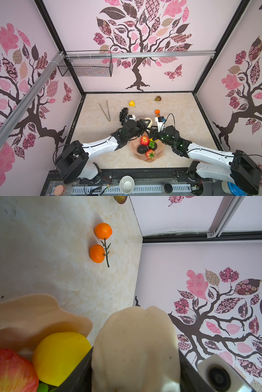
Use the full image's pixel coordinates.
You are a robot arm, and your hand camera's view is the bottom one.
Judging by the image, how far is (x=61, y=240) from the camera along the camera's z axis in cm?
20.3

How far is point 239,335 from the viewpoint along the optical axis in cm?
51.8

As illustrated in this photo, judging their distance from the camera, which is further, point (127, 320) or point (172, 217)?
point (172, 217)

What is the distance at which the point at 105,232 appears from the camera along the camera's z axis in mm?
271

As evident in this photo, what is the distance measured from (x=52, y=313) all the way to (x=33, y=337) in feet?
0.158

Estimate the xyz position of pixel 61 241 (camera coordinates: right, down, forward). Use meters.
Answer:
(-0.130, -0.091, 0.203)

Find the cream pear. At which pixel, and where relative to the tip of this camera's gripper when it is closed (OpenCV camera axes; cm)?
[135,345], offset (0.2, -1.9, -3.1)

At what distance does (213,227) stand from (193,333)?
0.558 m

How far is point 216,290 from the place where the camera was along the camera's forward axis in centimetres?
57.9

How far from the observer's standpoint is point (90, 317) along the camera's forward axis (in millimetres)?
309

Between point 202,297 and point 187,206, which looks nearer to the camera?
point 187,206

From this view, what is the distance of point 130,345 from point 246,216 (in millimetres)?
776

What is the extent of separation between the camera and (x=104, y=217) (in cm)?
31.2

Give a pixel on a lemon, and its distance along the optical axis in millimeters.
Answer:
[60, 357], 144 millimeters

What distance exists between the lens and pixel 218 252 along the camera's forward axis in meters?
0.607

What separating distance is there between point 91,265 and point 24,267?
0.459ft

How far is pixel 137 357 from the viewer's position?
0.063m

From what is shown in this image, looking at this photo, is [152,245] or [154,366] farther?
[152,245]

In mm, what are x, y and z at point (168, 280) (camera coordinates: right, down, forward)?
(233, -78, 669)
